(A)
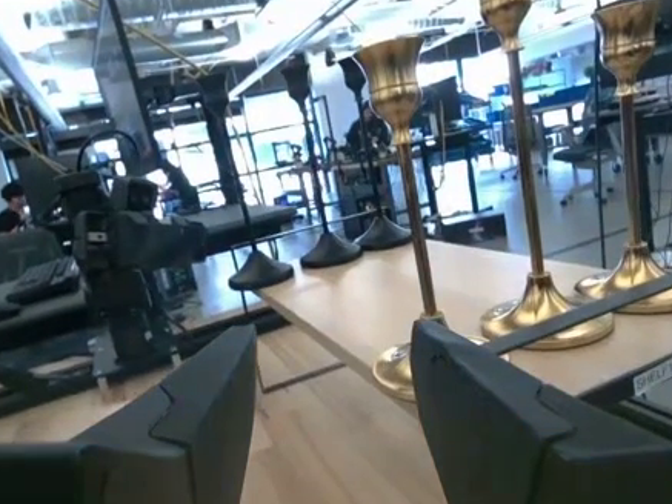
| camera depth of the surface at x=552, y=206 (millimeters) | 5053 |
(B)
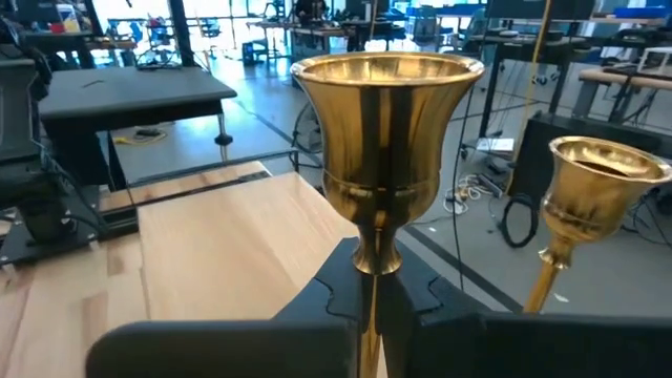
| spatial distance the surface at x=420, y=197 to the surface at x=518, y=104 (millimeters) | 4244 |
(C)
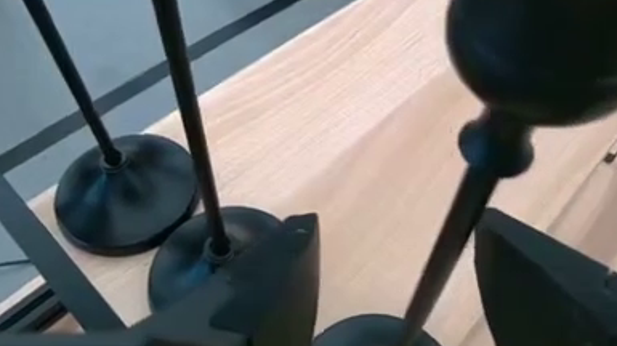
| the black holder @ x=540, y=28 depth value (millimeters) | 57 |
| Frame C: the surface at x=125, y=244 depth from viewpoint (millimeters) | 243 |
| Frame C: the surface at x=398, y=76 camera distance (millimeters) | 315 |
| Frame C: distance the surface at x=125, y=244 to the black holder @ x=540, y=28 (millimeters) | 221 |
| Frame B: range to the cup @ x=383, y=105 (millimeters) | 62 |
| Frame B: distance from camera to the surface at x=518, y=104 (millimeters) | 3689 |
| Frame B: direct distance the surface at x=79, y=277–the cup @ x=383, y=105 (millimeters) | 583 |
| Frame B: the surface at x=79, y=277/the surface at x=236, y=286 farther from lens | surface at x=79, y=277 |
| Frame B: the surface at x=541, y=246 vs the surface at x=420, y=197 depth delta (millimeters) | 1769 |
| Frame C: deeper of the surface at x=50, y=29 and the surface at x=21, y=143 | surface at x=21, y=143 |
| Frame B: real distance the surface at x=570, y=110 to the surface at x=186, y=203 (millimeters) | 2770 |
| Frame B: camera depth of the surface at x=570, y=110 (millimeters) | 2371 |
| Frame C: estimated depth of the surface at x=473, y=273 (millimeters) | 391 |
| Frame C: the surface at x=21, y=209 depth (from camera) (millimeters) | 226 |
